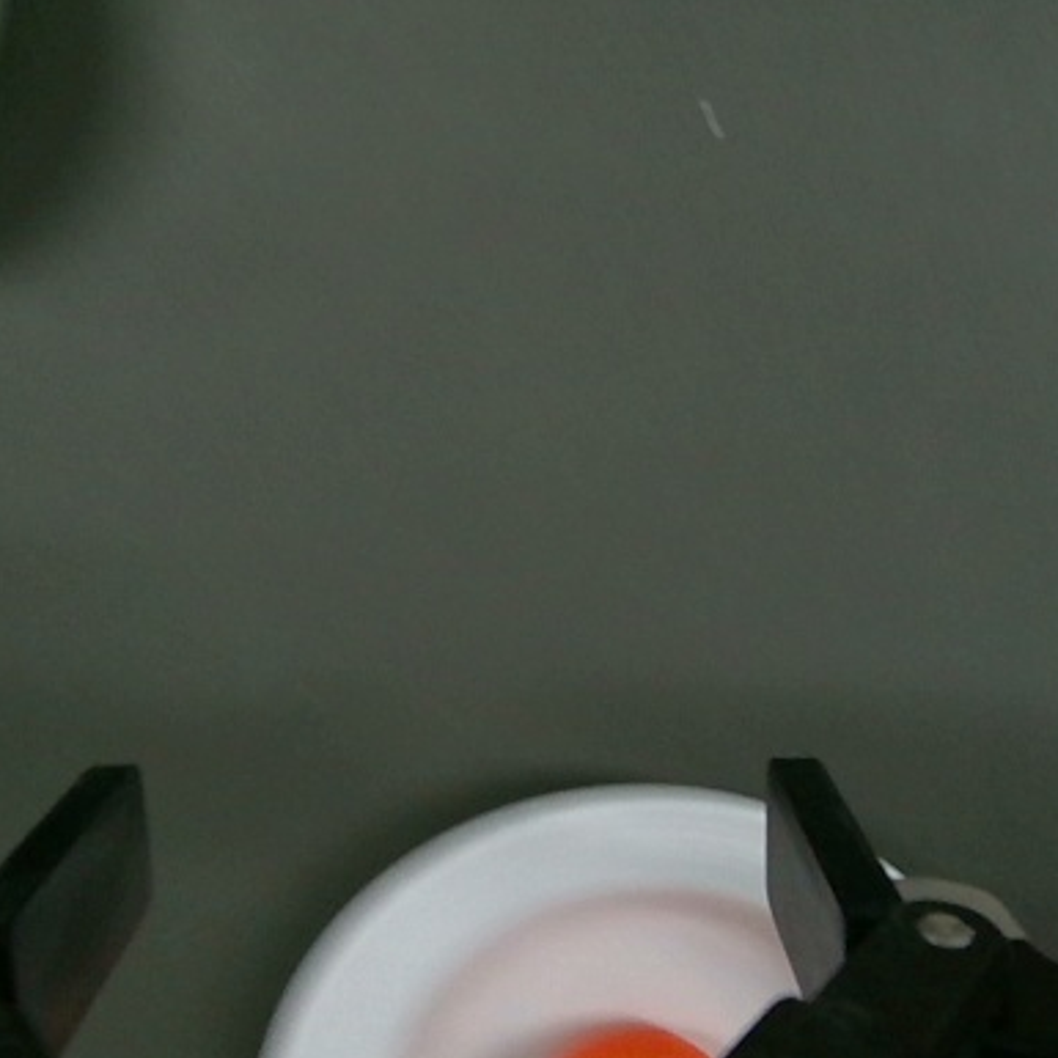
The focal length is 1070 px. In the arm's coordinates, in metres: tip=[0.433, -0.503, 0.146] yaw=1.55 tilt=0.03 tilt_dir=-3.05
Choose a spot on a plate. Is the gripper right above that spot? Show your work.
Plate: at (570, 913)
Where the gripper would land: (496, 607)
Gap right in the picture: about 0.021 m
Gap up in the picture: about -0.088 m
Picture right, in the arm's axes = (cos(yaw), sin(yaw)) = (cos(1.55), sin(1.55)) = (0.021, 1.000)
Picture up, in the arm's axes = (-sin(yaw), cos(yaw)) = (-1.000, 0.021)
Move = gap right * picture right + gap up * picture up = 0.021 * (0.021, 1.000) + (-0.088) * (-1.000, 0.021) = (0.088, 0.019) m
Target = tip + move = (0.433, -0.503) + (0.088, 0.019) = (0.521, -0.484) m
Length of the move = sqrt(0.088^2 + 0.019^2) = 0.090 m
Lined up (within 0.02 m)? 0.090 >= 0.02, so no
